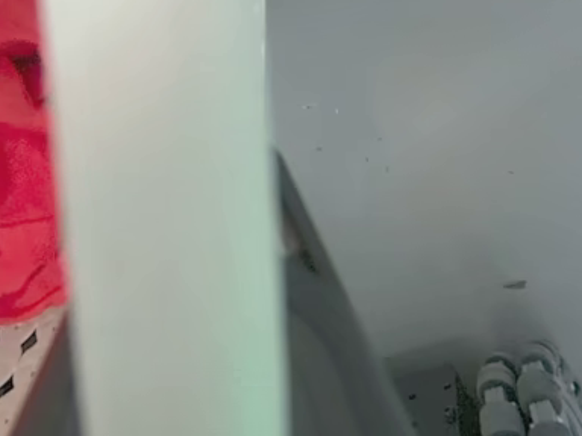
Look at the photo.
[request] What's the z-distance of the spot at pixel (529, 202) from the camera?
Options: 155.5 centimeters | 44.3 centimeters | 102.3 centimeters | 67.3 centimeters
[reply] 44.3 centimeters
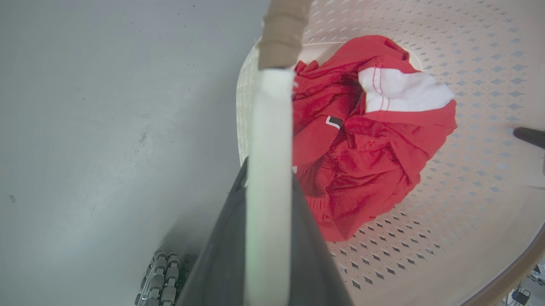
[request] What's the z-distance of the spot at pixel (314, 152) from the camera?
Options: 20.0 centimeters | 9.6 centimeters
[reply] 20.0 centimeters
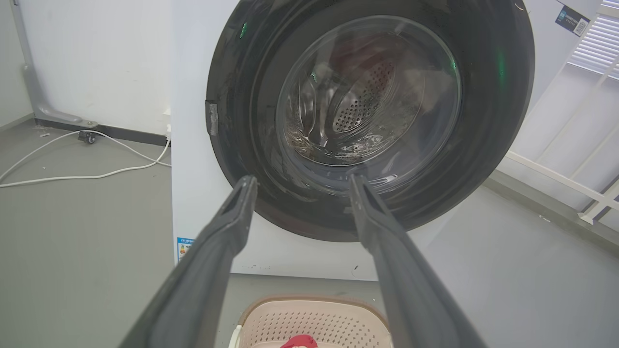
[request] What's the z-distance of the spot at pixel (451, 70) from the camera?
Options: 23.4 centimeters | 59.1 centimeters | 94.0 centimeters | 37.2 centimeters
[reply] 37.2 centimeters
